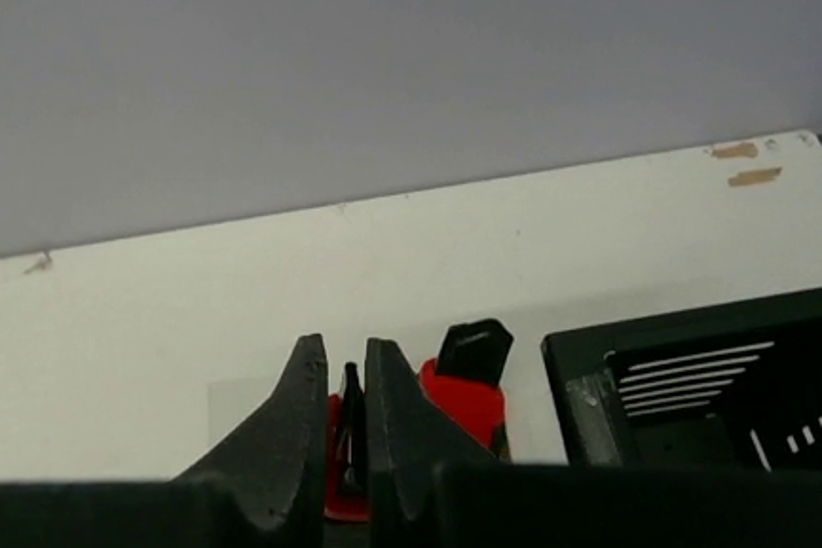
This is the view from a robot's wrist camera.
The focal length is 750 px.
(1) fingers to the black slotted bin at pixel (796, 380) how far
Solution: Something like 19.0 centimeters.
